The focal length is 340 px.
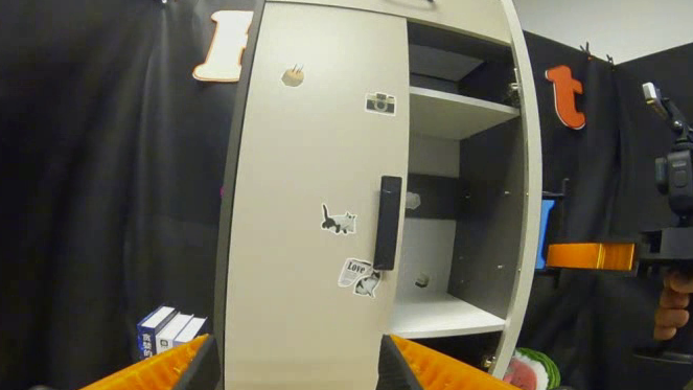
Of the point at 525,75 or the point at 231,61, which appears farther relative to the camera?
the point at 231,61

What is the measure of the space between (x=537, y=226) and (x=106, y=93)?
1005 millimetres

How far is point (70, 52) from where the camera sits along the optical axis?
440mm

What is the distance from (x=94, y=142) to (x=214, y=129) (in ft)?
1.171

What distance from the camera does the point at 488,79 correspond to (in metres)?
0.678

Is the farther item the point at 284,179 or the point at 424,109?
the point at 424,109

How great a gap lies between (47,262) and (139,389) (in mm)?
657

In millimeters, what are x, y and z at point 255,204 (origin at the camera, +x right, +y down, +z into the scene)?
(-127, 15, 457)

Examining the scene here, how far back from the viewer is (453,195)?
81.4 centimetres

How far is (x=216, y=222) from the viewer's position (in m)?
0.902

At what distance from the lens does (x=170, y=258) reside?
864 mm

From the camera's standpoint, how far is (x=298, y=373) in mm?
463

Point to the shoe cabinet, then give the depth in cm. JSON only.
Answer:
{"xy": [314, 230], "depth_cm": 47.1}

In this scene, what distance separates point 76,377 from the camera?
0.483 meters

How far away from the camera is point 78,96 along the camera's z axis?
1.719 feet

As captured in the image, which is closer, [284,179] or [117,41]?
[284,179]

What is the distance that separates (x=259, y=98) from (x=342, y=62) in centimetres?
14.9

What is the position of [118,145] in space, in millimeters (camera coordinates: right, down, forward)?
(-615, -154, 748)
